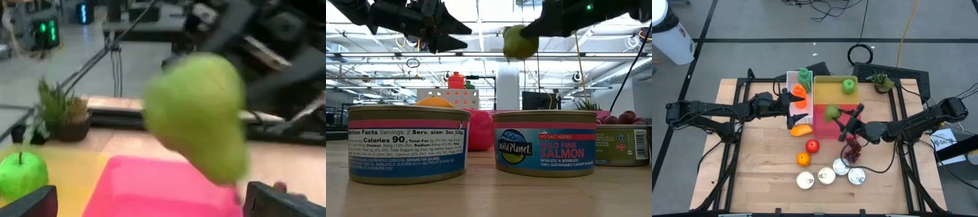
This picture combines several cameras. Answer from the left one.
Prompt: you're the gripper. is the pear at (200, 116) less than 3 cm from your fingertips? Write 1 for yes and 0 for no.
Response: 0

